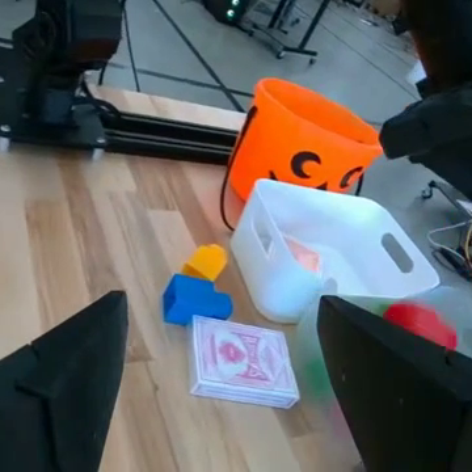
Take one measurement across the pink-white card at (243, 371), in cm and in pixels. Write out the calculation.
Actual span: about 6.6 cm
Edge pixels: (239, 401), (250, 327)
Span in pixels = sqrt((250 - 239)^2 + (401 - 327)^2) = 75 px
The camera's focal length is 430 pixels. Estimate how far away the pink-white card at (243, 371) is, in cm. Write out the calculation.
Distance from the camera = focal length * actual span / span in pixels = 430 * 6.6 / 75 = 37.8 cm
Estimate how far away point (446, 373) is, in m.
0.066
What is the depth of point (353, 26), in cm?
581.0
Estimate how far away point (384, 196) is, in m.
2.965
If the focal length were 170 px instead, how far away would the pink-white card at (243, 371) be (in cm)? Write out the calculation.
Distance from the camera = focal length * actual span / span in pixels = 170 * 6.6 / 75 = 15.0 cm
